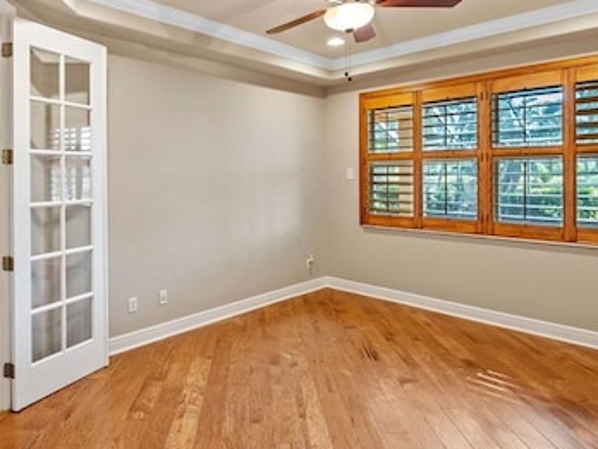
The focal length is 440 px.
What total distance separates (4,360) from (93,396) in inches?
22.9

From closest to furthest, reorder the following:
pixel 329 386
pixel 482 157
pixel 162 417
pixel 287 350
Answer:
pixel 162 417 < pixel 329 386 < pixel 287 350 < pixel 482 157

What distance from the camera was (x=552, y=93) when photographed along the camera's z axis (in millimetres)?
3934

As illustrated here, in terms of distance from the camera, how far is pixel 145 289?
359cm

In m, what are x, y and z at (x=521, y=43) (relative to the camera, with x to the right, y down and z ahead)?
(1.82, -1.53, 3.85)

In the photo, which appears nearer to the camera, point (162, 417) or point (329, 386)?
point (162, 417)

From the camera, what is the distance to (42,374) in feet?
8.76

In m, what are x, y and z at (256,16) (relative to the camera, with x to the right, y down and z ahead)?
(-0.36, -1.69, 3.42)

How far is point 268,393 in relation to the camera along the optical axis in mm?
2921

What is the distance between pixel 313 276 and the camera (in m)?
5.34

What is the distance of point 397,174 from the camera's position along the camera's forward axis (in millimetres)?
4873

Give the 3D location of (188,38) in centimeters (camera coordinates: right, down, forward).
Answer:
(-93, -153, 341)

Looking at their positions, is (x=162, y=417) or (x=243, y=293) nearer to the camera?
(x=162, y=417)

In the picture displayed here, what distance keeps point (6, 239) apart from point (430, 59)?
12.7ft

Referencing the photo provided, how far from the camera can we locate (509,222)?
168 inches

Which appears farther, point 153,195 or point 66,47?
point 153,195

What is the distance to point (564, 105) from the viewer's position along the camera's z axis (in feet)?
12.7

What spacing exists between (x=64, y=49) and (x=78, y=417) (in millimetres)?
2286

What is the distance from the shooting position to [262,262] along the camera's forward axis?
468 centimetres

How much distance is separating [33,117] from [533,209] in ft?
13.2

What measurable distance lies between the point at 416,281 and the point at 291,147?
1914 mm

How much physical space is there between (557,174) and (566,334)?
1.30 meters

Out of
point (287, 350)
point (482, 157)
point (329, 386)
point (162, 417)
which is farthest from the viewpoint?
point (482, 157)
